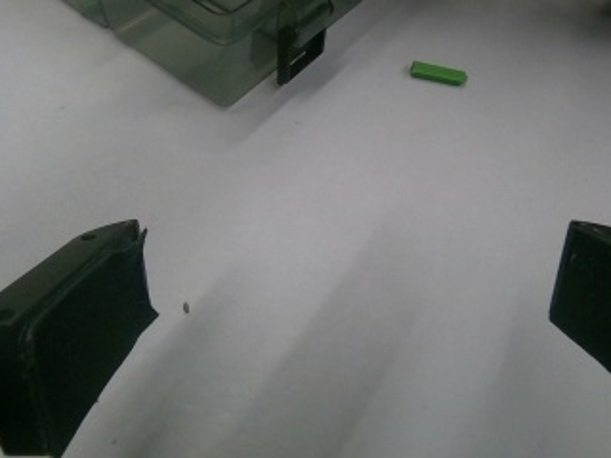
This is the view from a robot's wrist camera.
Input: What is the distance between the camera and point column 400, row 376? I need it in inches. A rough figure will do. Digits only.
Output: 5
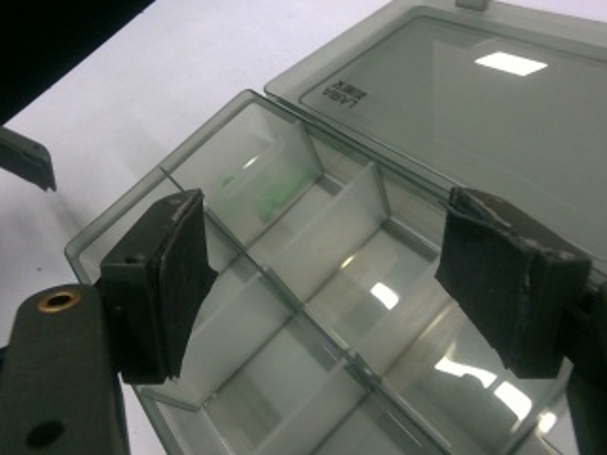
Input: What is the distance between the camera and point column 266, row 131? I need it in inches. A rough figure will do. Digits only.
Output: 10
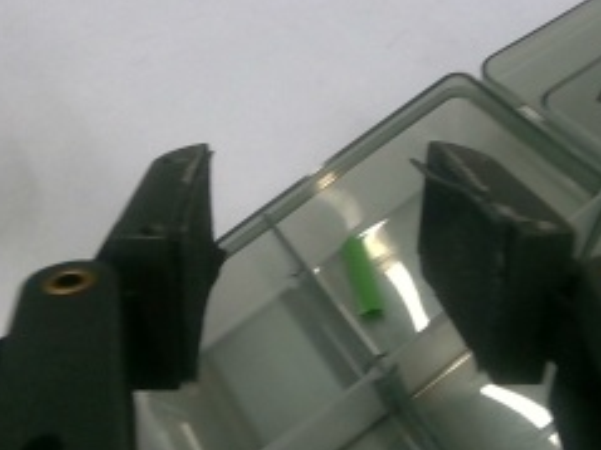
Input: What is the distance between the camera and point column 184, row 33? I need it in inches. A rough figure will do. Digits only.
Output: 9
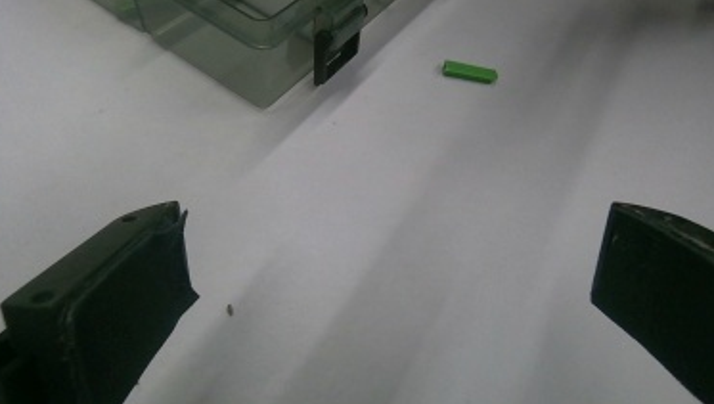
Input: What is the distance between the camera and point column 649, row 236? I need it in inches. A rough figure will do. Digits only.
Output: 3
